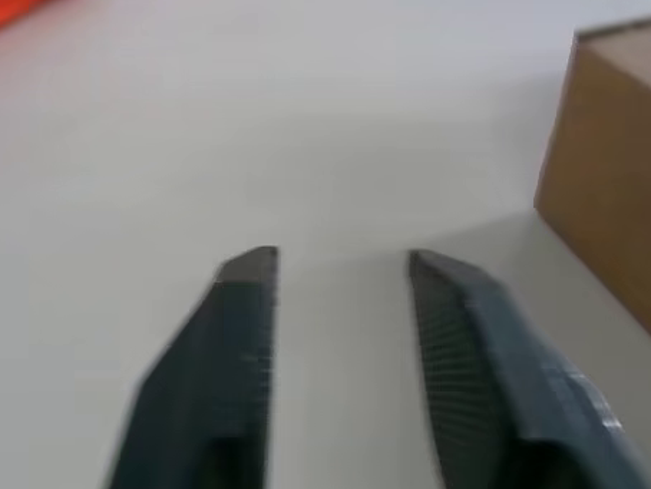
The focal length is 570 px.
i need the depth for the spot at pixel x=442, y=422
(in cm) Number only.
8
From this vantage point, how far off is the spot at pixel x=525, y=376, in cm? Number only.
6
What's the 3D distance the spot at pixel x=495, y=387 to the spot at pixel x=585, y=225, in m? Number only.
0.12
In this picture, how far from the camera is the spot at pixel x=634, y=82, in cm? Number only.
14
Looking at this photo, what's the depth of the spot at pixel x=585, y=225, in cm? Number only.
17
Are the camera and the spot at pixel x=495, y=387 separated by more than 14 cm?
nope
